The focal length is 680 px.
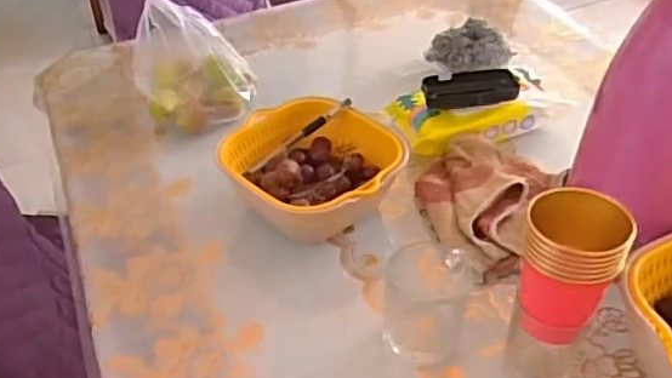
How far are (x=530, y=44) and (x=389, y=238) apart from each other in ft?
1.434

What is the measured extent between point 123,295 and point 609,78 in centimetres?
49.6

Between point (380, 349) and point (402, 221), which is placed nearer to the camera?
point (380, 349)

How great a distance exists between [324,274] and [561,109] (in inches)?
14.72

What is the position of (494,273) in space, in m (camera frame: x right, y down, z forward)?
(0.156, 0.085, 0.698)

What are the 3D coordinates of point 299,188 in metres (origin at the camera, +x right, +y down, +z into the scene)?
(-0.039, 0.000, 0.717)

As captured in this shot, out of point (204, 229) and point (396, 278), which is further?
point (204, 229)

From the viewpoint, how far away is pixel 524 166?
2.634 ft

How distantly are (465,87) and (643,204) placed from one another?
0.258 meters

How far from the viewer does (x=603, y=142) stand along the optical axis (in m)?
0.649

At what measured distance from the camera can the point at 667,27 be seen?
1.890 feet

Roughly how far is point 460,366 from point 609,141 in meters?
0.242

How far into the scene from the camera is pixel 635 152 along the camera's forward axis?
633mm

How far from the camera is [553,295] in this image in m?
0.554

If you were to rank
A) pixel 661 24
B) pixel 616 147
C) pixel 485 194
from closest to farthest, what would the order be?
pixel 661 24 → pixel 616 147 → pixel 485 194

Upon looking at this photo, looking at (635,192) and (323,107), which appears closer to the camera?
(635,192)

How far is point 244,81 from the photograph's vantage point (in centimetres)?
89.1

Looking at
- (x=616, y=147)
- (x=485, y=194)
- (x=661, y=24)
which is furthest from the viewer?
(x=485, y=194)

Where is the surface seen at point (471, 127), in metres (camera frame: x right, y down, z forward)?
(0.159, -0.072, 0.837)

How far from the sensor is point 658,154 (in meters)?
0.628

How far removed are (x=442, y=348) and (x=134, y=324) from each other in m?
0.290

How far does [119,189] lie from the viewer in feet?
2.638

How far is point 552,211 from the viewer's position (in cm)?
51.2
